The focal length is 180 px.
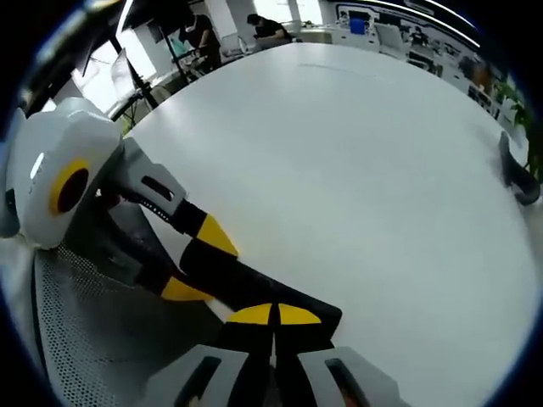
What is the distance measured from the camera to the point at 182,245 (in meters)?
0.182

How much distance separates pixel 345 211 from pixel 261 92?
0.328 metres

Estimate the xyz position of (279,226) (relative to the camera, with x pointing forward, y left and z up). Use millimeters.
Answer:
(170, -6, -9)

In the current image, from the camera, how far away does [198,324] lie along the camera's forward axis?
135 mm

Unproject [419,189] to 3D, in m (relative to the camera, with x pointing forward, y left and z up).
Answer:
(0.155, -0.170, 0.032)

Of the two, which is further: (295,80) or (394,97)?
(295,80)

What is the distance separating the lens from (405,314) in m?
0.107

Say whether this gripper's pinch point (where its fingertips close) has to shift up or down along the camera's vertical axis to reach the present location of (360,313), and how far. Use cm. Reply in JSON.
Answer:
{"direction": "down", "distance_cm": 2.4}

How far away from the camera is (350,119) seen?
0.751 feet

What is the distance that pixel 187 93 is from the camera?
47.7 centimetres

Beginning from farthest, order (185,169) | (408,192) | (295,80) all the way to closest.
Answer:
(295,80) → (185,169) → (408,192)

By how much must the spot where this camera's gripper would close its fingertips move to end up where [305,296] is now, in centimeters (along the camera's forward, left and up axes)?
(0.1, -1.4, -0.6)

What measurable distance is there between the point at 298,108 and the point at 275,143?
0.104 m

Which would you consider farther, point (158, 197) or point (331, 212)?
point (331, 212)

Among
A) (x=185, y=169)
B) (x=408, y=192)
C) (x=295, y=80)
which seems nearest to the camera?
(x=408, y=192)

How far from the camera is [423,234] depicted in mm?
133

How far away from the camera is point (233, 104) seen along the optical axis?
12.61 inches

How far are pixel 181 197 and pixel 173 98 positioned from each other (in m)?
0.671

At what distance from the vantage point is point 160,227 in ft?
0.662

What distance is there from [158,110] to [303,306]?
2.458 feet

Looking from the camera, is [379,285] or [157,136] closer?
[379,285]

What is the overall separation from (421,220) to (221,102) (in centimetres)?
44.1

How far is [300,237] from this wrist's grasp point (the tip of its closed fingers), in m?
0.051

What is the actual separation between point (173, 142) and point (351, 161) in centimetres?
32.9

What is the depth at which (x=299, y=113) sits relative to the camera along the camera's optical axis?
0.256 m

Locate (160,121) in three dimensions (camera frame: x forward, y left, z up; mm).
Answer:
(403, 336, 286)

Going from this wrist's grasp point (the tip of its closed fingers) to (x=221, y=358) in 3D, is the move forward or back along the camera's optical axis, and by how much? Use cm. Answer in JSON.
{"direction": "back", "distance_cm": 7.9}
